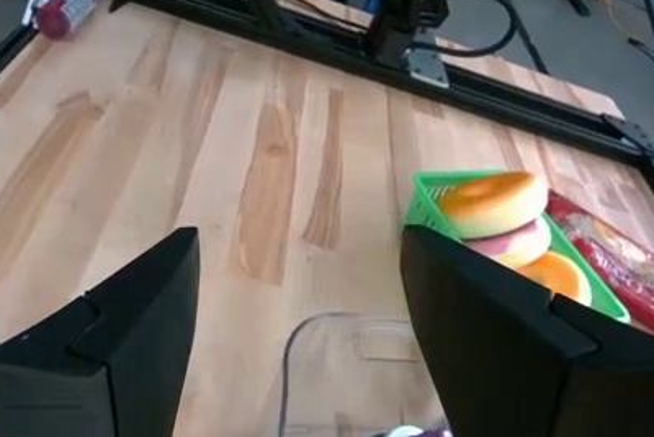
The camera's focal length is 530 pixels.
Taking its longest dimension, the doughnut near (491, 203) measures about 7.6 cm.
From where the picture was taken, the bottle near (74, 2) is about 52.0 cm away.
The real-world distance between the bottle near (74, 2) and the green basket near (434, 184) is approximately 37.9 cm.
